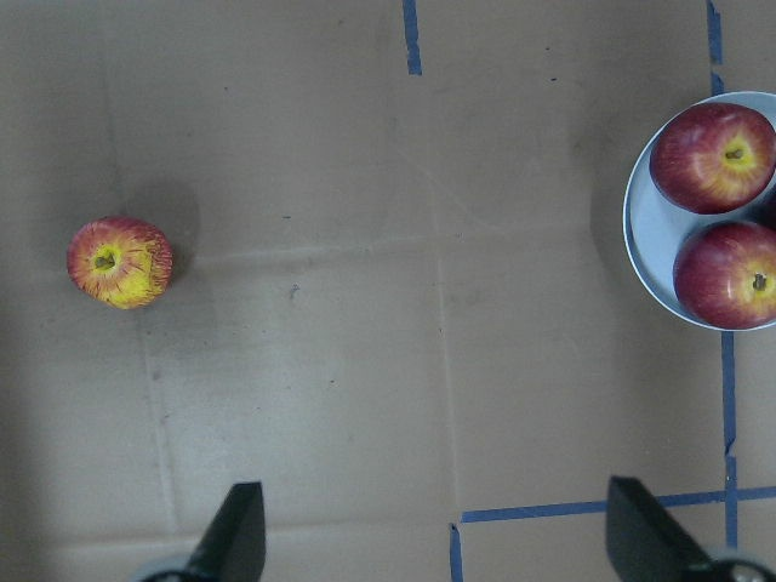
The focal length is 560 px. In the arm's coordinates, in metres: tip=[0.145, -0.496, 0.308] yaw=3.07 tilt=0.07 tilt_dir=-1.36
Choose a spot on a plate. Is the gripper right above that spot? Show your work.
Plate: at (656, 227)
Spot straight below the gripper: (416, 348)
Error right in the picture ≈ 0.194 m
Error up in the picture ≈ 0.095 m
Picture right, in the arm's axes = (cos(yaw), sin(yaw)) = (cos(3.07), sin(3.07)) = (-0.997, 0.072)
Picture up, in the arm's axes = (-sin(yaw), cos(yaw)) = (-0.072, -0.997)
Move = error right · picture right + error up · picture up = 0.194 · (-0.997, 0.072) + 0.095 · (-0.072, -0.997) = (-0.200, -0.081) m
Goal = tip + move = (0.145, -0.496) + (-0.200, -0.081) = (-0.055, -0.577) m
Length of the move = √((-0.200)² + (-0.081)²) = 0.216 m
Lined up (within 0.02 m)? 0.216 ≥ 0.02, so no
